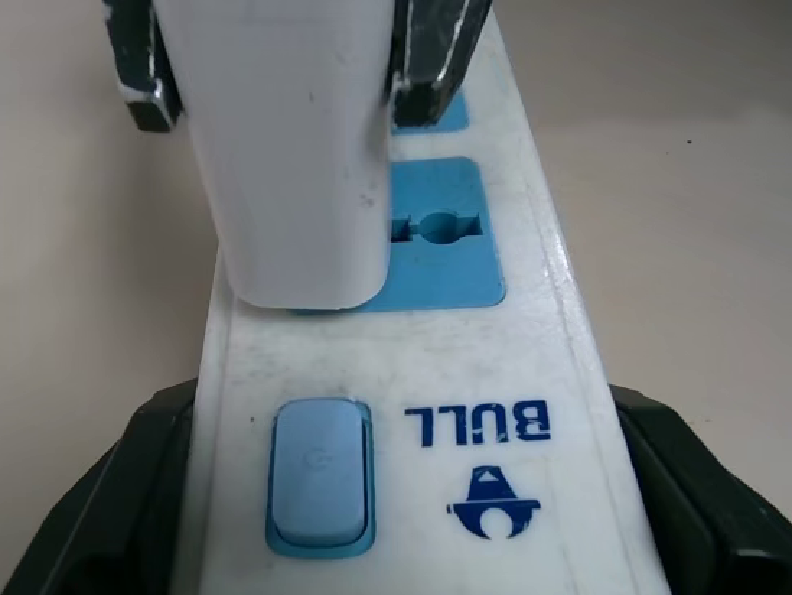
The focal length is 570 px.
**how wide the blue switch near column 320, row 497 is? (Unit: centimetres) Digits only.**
1.3

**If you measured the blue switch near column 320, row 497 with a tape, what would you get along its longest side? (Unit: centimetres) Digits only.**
2.0

